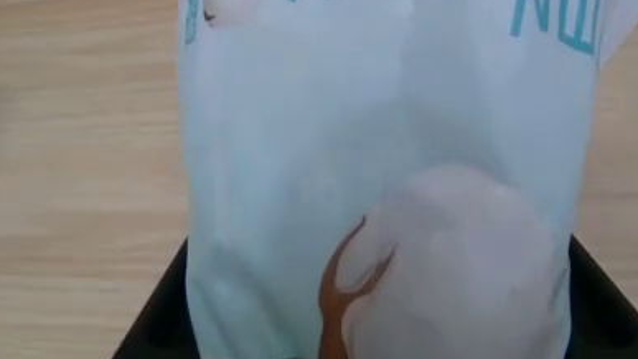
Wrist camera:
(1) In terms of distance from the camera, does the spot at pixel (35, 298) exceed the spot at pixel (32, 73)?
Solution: no
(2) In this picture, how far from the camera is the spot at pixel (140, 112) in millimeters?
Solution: approximately 318 millimeters
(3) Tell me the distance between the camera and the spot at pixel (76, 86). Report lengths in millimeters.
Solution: approximately 336 millimeters
